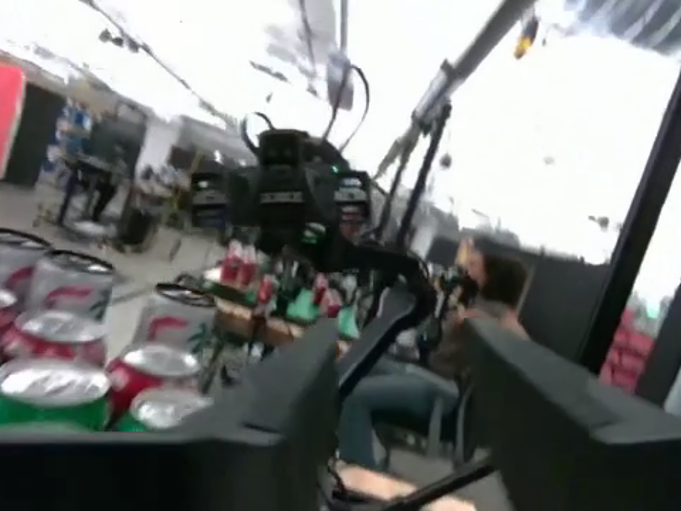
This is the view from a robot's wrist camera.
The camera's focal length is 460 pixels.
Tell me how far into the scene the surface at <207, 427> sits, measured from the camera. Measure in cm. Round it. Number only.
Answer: 6
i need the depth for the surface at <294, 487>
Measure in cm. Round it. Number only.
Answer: 7
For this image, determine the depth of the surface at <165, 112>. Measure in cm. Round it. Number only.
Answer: 527
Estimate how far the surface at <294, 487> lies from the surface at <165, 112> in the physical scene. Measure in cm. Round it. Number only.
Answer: 579
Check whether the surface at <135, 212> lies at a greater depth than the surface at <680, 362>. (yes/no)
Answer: yes
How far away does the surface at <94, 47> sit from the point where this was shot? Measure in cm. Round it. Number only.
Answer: 495
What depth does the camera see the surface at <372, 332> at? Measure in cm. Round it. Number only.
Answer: 75
